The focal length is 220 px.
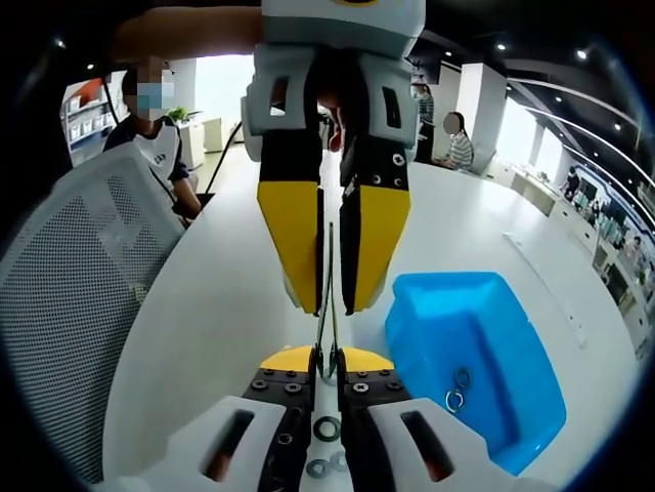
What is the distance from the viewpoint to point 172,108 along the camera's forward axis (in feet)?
8.419

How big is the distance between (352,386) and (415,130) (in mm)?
108

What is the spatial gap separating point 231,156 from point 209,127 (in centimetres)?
80.4

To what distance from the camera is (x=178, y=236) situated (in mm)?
244

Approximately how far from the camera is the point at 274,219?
6.9 centimetres

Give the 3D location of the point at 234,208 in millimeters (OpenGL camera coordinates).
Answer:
(-145, 65, -306)

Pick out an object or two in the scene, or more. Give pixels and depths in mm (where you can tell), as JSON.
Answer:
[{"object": "container", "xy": [473, 358], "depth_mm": 144}, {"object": "thin metal tweezers", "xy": [328, 308]}]

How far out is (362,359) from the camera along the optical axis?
0.307 ft

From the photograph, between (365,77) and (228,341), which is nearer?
(365,77)

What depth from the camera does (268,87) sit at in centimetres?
7.0

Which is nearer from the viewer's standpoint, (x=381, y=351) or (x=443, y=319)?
(x=381, y=351)

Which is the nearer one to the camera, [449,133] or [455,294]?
[455,294]

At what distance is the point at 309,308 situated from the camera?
0.242 ft

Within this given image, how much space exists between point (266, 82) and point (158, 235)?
244mm

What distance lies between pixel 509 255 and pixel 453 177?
430mm

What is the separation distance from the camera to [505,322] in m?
0.140

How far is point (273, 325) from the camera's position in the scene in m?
0.165

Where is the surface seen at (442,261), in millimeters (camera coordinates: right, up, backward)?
(146, -14, -251)
